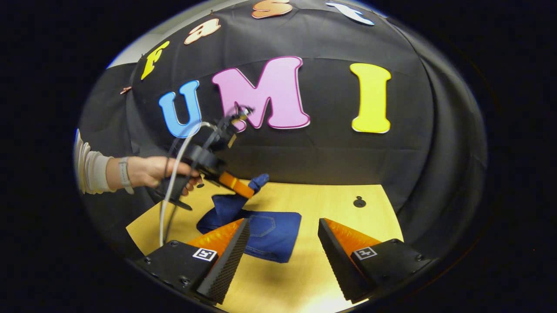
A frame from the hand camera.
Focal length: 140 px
- Depth check: which is nearer the camera, the spot at pixel 350,109 or the spot at pixel 169,139? Tell me briefly.
- The spot at pixel 350,109, I think.
- camera to the spot at pixel 195,211 distance pls
Tell me briefly.
- Approximately 52.3 centimeters.
- Of the two, the spot at pixel 313,77 and the spot at pixel 169,205, which one is farther back? Tell me briefly.
- The spot at pixel 169,205 sits farther back.
- Please give distance of the spot at pixel 350,109 from the spot at pixel 169,205. Tell me briefly.
- They're about 99.5 centimeters apart.
- what depth is the spot at pixel 278,151 at
Tell me briefly.
- Close to 58.1 centimeters.
- Estimate how far from the lens the spot at pixel 361,81 is. Tell me briefly.
- Looks like 33.4 centimeters.
- The spot at pixel 195,211 from the spot at pixel 361,81, distance? Tell me briefly.
- Around 90.0 centimeters, point to point.
